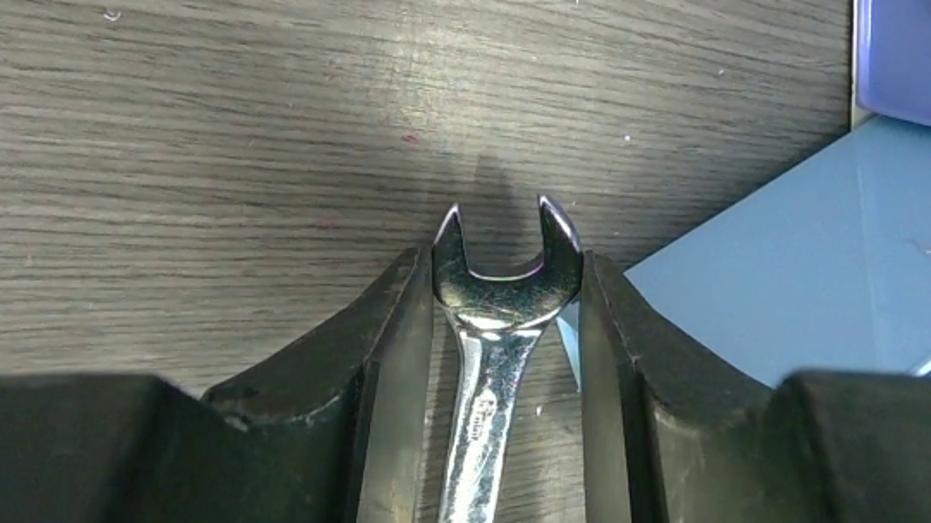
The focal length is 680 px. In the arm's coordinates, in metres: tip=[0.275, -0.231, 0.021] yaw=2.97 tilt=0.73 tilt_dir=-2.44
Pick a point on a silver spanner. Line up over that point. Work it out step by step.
Silver spanner: pixel (498, 315)
Spot straight below the gripper: (497, 267)
Error right in the picture ≈ -0.002 m
Error up in the picture ≈ -0.011 m
Picture right, in the arm's axes = (cos(yaw), sin(yaw)) = (cos(2.97), sin(2.97)) = (-0.985, 0.171)
Picture up, in the arm's axes = (-sin(yaw), cos(yaw)) = (-0.171, -0.985)
Move = error right × picture right + error up × picture up = -0.002 × (-0.985, 0.171) + (-0.011) × (-0.171, -0.985) = (0.004, 0.010) m
New position = tip + move = (0.275, -0.231) + (0.004, 0.010) = (0.279, -0.221) m
Distance to move = √(0.004² + 0.010²) = 0.011 m
Lined up already (within 0.02 m)? 0.011 < 0.02, so yes
